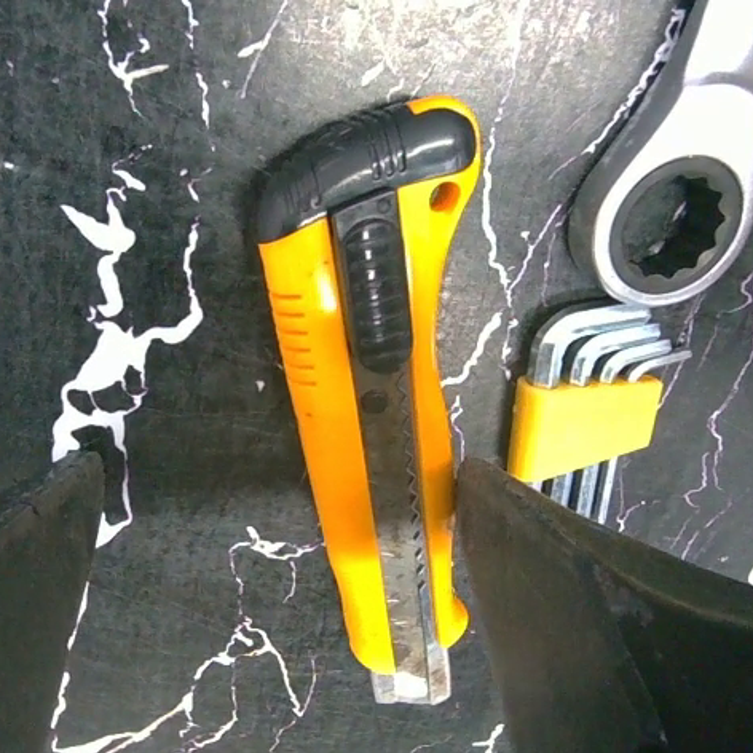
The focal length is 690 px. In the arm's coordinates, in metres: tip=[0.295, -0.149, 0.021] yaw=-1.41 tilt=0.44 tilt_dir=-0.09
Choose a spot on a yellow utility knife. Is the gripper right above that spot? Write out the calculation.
Yellow utility knife: at (366, 192)
Going straight down, the gripper lands at: (272, 459)
Offset right in the picture ≈ 0.013 m
Offset up in the picture ≈ 0.061 m
Picture right, in the arm's axes = (cos(yaw), sin(yaw)) = (cos(-1.41), sin(-1.41)) = (0.160, -0.987)
Picture up, in the arm's axes = (-sin(yaw), cos(yaw)) = (0.987, 0.160)
Move = offset right × picture right + offset up × picture up = 0.013 × (0.160, -0.987) + 0.061 × (0.987, 0.160) = (0.062, -0.003) m
New position = tip + move = (0.295, -0.149) + (0.062, -0.003) = (0.357, -0.152) m
Length of the move = √(0.062² + (-0.003)²) = 0.062 m
Lined up (within 0.02 m)? 0.062 ≥ 0.02, so no
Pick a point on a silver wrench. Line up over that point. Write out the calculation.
Silver wrench: at (694, 134)
Going straight down, the gripper lands at: (272, 459)
Offset right in the picture ≈ 0.073 m
Offset up in the picture ≈ 0.069 m
Picture right, in the arm's axes = (cos(yaw), sin(yaw)) = (cos(-1.41), sin(-1.41)) = (0.160, -0.987)
Picture up, in the arm's axes = (-sin(yaw), cos(yaw)) = (0.987, 0.160)
Move = offset right × picture right + offset up × picture up = 0.073 × (0.160, -0.987) + 0.069 × (0.987, 0.160) = (0.080, -0.061) m
New position = tip + move = (0.295, -0.149) + (0.080, -0.061) = (0.375, -0.210) m
Length of the move = √(0.080² + (-0.061)²) = 0.101 m
Lined up before moving (within 0.02 m)? 0.101 ≥ 0.02, so no
